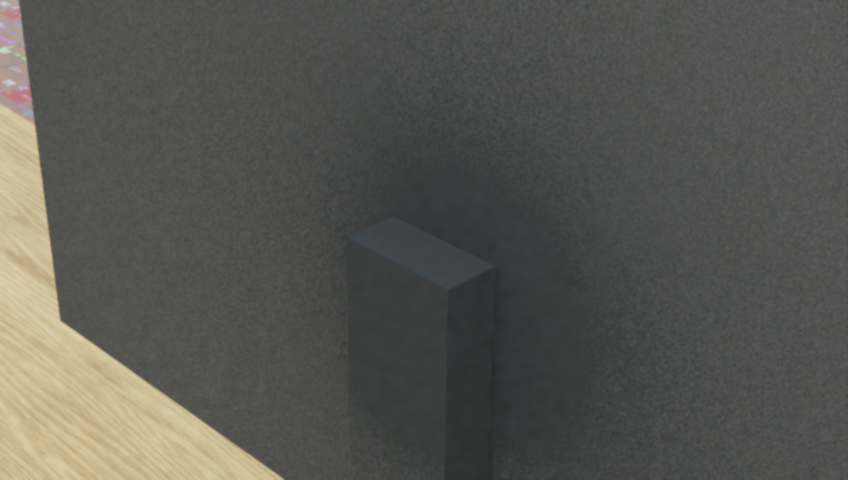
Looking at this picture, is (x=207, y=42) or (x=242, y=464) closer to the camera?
(x=207, y=42)

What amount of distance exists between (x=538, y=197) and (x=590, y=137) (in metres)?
0.037

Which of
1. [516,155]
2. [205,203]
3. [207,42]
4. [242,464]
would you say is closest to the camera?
[516,155]

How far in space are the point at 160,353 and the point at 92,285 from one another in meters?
0.063

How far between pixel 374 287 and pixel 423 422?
0.183ft

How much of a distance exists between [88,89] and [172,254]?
0.093m

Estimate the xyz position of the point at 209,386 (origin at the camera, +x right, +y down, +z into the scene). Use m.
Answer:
(-0.108, 0.074, 0.720)

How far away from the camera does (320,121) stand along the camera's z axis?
0.579 m

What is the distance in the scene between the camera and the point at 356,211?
582 millimetres

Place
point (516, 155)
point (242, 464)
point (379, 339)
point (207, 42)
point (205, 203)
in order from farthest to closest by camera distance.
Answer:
point (242, 464) → point (205, 203) → point (207, 42) → point (379, 339) → point (516, 155)

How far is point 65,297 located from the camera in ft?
2.648

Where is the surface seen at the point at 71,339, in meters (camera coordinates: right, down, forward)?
(-0.247, 0.070, 0.999)

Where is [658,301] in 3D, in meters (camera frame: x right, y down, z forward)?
(0.078, 0.021, 0.477)

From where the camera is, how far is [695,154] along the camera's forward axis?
1.459 ft

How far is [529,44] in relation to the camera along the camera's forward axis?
1.577ft

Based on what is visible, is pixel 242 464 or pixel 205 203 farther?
pixel 242 464

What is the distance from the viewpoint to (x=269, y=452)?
27.49 inches

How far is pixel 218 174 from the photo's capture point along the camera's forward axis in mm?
648

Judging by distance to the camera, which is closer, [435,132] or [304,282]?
[435,132]

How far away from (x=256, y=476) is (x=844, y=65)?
55.3 cm

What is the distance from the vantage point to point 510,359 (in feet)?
1.779

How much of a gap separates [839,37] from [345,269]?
0.263m

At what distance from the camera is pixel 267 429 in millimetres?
692
